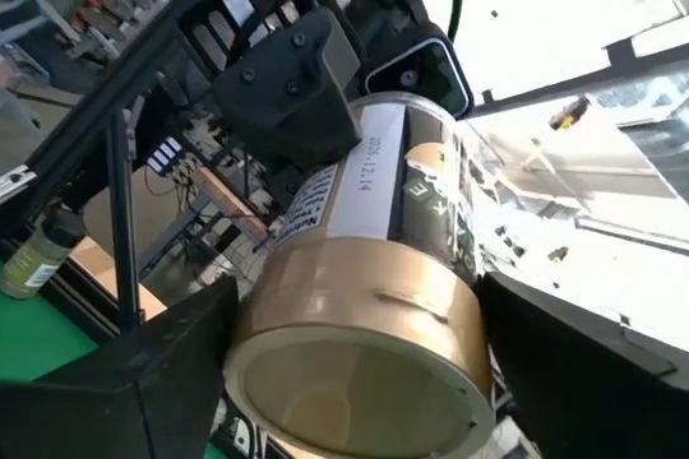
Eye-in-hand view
how much to nudge the hand left or right for the tan cap at (352, 344)

left by 0.1 inches

